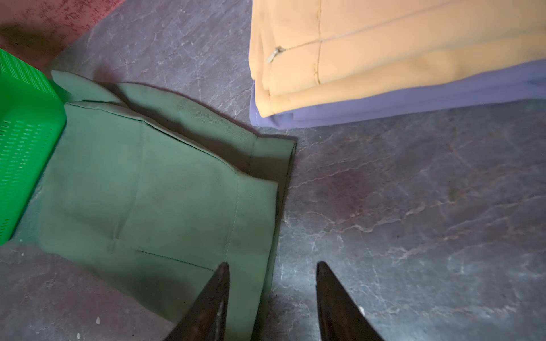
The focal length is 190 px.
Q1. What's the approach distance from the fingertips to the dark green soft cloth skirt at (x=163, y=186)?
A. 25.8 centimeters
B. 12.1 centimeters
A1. B

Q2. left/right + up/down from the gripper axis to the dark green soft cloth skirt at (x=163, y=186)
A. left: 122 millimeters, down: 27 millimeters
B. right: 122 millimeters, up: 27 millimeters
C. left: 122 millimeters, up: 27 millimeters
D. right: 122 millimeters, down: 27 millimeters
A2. A

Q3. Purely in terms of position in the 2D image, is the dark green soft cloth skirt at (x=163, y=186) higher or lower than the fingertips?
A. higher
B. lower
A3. A

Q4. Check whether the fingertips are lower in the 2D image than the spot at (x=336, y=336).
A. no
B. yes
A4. A

